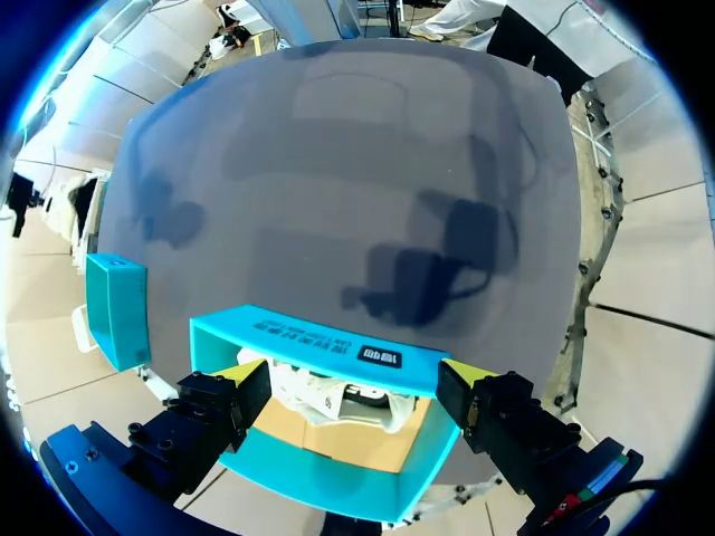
So how far away from us is the surface at (236,188) in this picture (centimetres)? Spell it out.
=> Forty-one centimetres.
The surface at (315,111) — depth (centimetres)? Spell it out.
=> Thirty-seven centimetres.
Tell me the distance from the camera to the surface at (286,359). (Unit: centimetres) Spell it out.
=> Twenty-four centimetres.
Report the depth value at the surface at (327,384). (Unit: centimetres) Spell it out.
=> Twenty-seven centimetres.
So how far away from us is the surface at (382,312) in this picture (centimetres)? Spell it out.
=> Thirty-six centimetres.
Compute the depth of the surface at (256,189) in camera coordinates. (Unit: centimetres) Spell it out.
=> Forty centimetres.
